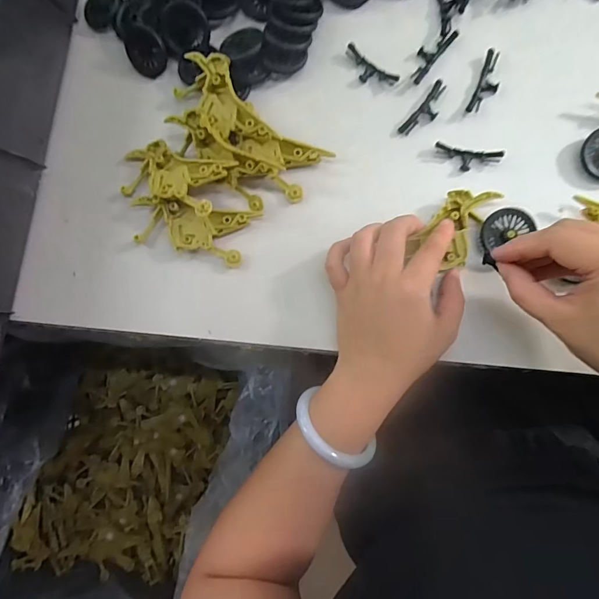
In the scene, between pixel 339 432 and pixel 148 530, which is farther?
pixel 148 530

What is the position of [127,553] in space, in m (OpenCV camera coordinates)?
(-0.260, 0.385, 0.620)

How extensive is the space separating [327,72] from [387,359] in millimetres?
231

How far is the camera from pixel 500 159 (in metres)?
0.305

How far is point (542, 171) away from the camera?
0.305m

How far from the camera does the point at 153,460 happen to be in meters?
0.627

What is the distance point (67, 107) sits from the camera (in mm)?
356

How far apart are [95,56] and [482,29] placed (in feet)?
1.043

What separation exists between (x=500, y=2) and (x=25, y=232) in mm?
422

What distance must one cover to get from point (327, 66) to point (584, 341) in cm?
27.0

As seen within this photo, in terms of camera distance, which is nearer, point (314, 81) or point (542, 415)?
point (314, 81)

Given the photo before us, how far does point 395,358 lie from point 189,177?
207 mm

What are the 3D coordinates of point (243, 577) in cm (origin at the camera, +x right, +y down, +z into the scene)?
(-3.9, 19.6, 28.9)

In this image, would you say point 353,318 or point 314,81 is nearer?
point 353,318

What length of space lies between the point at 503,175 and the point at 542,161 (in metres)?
0.029

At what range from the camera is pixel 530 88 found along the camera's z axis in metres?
0.307

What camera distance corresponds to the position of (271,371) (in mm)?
425

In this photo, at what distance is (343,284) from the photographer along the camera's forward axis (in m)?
0.294

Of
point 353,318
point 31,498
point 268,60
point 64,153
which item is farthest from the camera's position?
point 31,498

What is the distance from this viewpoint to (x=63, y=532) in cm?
63.2

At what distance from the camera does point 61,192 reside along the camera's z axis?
1.175 ft

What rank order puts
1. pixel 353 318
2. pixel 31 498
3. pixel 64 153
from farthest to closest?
pixel 31 498 → pixel 64 153 → pixel 353 318

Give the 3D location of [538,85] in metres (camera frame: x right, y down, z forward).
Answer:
(0.179, -0.160, 0.306)
